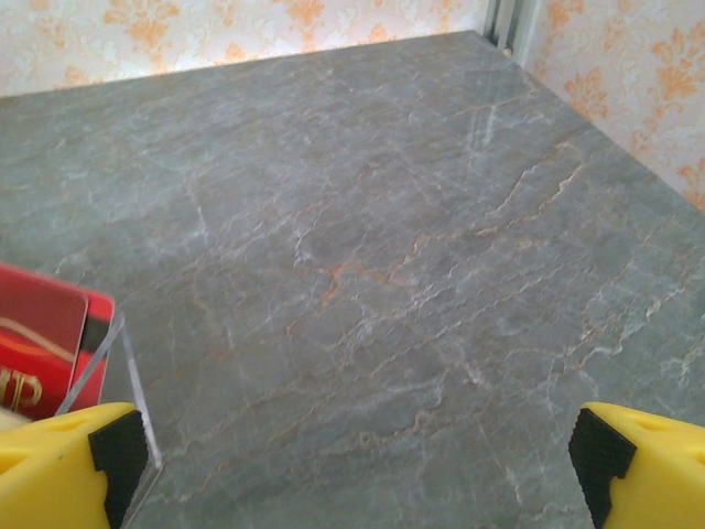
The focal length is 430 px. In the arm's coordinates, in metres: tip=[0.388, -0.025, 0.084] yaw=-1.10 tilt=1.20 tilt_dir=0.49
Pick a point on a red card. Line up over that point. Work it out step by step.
Red card: at (44, 332)
Going straight down, the gripper lands at: (367, 506)
Gap right in the image ~ -0.092 m
Gap up in the image ~ 0.031 m
Image right, in the arm's axes = (cos(yaw), sin(yaw)) = (cos(-1.10), sin(-1.10)) = (0.454, -0.891)
Image up, in the arm's axes = (-sin(yaw), cos(yaw)) = (0.891, 0.454)
Move = gap right * image right + gap up * image up = -0.092 * (0.454, -0.891) + 0.031 * (0.891, 0.454) = (-0.014, 0.096) m
Goal = tip + move = (0.388, -0.025) + (-0.014, 0.096) = (0.374, 0.071) m
Length of the move = sqrt((-0.014)**2 + 0.096**2) = 0.097 m
Lined up before the move (within 0.02 m)? 0.097 >= 0.02, so no
